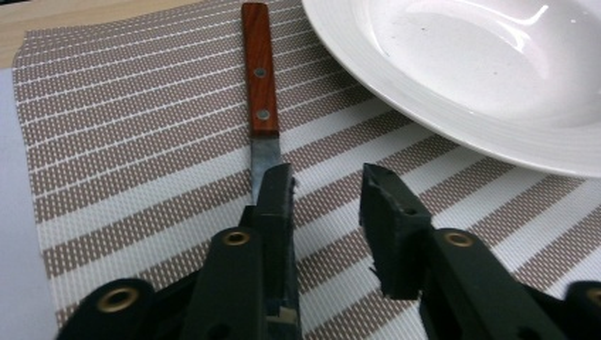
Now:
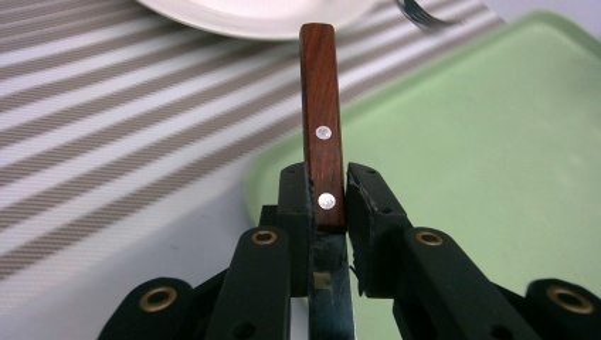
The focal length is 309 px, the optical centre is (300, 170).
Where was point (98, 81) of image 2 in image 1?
[307, 219]
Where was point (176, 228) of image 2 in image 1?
out of view
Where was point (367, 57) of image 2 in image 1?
out of view
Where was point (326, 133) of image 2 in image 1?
out of view
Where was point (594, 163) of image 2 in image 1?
out of view
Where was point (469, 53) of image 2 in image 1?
out of view
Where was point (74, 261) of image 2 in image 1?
out of view
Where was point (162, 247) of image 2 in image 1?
out of view
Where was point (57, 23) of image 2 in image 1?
[239, 118]
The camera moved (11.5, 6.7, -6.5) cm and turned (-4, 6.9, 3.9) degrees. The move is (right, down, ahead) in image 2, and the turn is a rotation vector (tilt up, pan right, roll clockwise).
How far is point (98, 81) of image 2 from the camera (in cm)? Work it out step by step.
Match in image 1: (307, 219)
Lens distortion: small
Without the rotation = (307, 219) rotated by (4, -6.9, -3.9) degrees = (272, 198)
Parallax in x = 272 − 98 = 174 px
Pixels from centre = 272 − 300 = -28 px
Depth = (focal length × move right − pixels from centre × move ahead) / parallax = (309 × 11.5 − (-28) × (-6.5)) / 174 = (3553.5 − 182) / 174 = 3371.5 / 174 = 19.4 cm
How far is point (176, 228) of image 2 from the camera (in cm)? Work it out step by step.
Match in image 1: out of view, so can't triangulate
Depth by eye ≈ 15.8 cm
